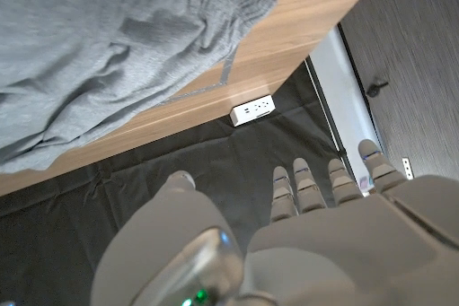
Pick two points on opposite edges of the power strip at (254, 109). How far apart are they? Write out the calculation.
Real size: about 15.3 cm
Edge pixels: (231, 118), (273, 103)
Size in pixels = sqrt((273 - 231)^2 + (118 - 103)^2) = 45 px
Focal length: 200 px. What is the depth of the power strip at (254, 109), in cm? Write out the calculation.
Depth = focal length * real size / size in pixels = 200 * 15.3 / 45 = 68.0 cm
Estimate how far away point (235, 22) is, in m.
0.215
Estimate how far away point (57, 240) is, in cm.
54.2
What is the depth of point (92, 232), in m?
0.565
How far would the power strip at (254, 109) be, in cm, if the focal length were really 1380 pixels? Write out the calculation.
Depth = focal length * real size / size in pixels = 1380 * 15.3 / 45 = 469.2 cm
